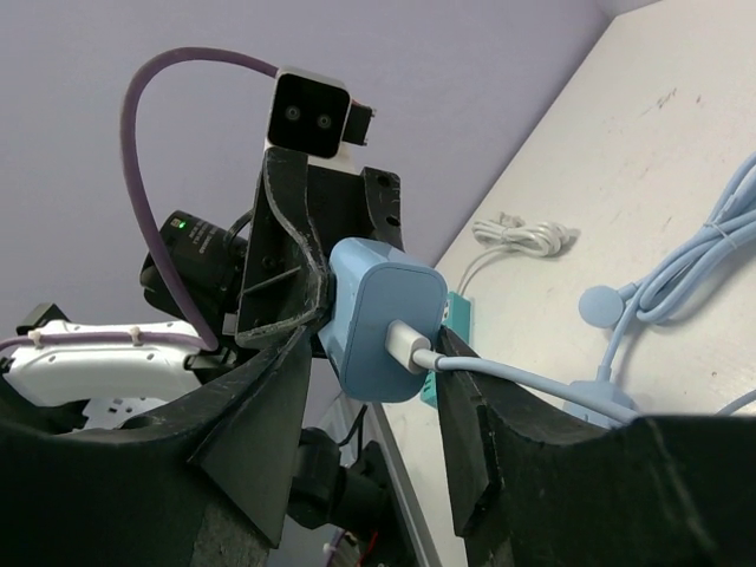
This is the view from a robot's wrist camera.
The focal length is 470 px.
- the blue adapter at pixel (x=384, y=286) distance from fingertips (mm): 27
